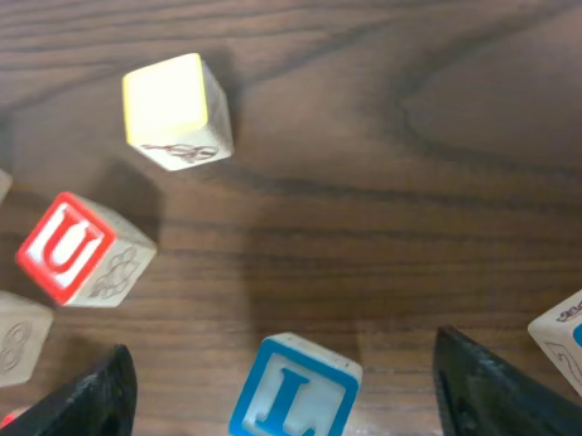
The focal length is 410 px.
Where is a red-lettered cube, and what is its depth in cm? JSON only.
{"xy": [86, 253], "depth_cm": 14.0}
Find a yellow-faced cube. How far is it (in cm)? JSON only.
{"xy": [176, 101], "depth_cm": 14.5}
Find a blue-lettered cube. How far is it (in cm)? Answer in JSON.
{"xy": [302, 386], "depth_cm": 11.4}
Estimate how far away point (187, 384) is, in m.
0.153
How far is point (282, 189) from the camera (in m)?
0.161
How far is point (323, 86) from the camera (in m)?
0.167
